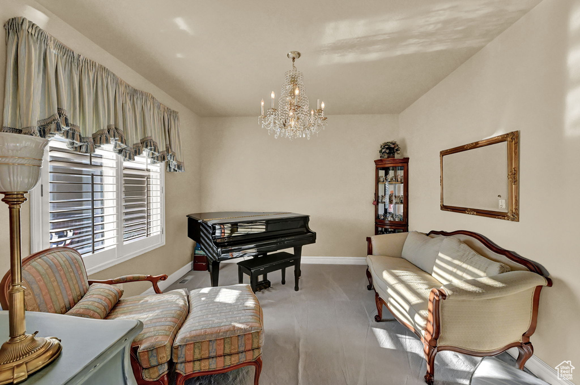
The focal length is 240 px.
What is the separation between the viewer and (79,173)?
2.11 metres

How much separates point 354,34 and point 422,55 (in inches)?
33.0

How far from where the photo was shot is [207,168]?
4.45 meters

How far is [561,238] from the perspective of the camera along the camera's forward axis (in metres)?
1.65

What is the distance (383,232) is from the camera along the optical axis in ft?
13.4

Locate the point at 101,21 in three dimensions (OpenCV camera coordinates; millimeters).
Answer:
(-1503, -1361, 1931)

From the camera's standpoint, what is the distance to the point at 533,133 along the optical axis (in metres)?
1.87

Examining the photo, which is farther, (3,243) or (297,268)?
(297,268)

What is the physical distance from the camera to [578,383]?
1555 millimetres

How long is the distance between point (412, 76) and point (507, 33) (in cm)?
92

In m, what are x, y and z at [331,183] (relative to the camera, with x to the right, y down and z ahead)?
(0.75, -0.16, 4.39)

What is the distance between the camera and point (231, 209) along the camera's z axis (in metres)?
4.42

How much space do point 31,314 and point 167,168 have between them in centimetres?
258

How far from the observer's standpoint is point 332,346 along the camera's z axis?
6.93 feet

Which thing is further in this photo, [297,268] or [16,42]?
[297,268]

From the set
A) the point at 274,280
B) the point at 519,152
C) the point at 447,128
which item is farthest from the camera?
the point at 274,280

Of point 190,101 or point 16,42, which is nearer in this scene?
point 16,42

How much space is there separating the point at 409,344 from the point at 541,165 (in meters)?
1.77

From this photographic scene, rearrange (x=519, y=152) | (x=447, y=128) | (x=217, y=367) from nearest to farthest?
(x=217, y=367), (x=519, y=152), (x=447, y=128)

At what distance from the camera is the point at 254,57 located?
2.45 m

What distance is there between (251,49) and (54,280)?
2346 millimetres

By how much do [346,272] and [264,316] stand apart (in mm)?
1836

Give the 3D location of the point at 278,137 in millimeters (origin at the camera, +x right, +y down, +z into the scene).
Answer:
(-211, -997, 4402)
